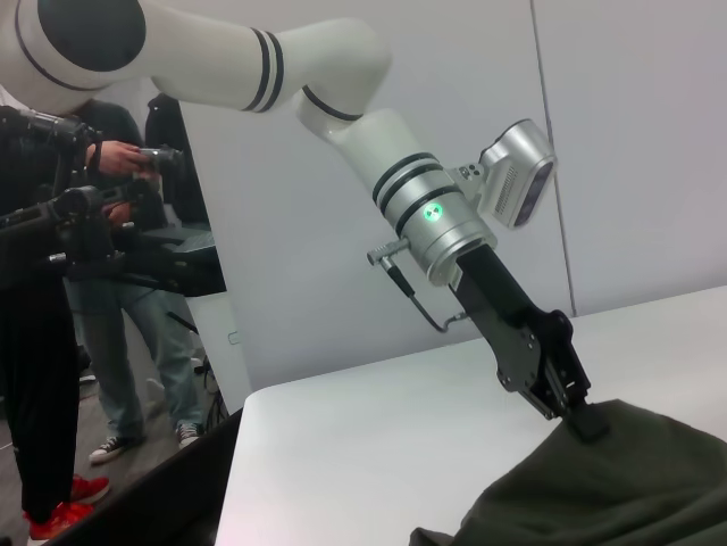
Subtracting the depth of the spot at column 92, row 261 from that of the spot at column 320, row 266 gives -674 mm.
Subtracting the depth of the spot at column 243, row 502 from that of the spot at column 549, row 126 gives 250 mm.
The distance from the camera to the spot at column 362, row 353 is 821 mm.
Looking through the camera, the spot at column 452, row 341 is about 825 mm away.
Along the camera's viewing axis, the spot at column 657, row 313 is 765 mm out.
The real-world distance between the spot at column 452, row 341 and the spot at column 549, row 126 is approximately 272 mm.
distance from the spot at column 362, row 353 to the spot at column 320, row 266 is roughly 116 mm
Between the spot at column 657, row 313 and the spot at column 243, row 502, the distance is 492 mm.
